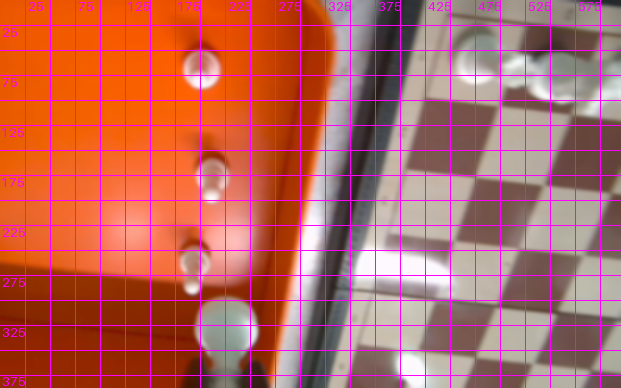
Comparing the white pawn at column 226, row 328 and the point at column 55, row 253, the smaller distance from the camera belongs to the white pawn at column 226, row 328.
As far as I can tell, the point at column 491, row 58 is 16.8 cm from the camera.
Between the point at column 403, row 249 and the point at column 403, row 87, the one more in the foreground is the point at column 403, row 87.
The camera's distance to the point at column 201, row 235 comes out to 20.5 cm.
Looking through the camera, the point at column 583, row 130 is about 20.0 cm away.
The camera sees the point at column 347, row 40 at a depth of 18.1 cm.
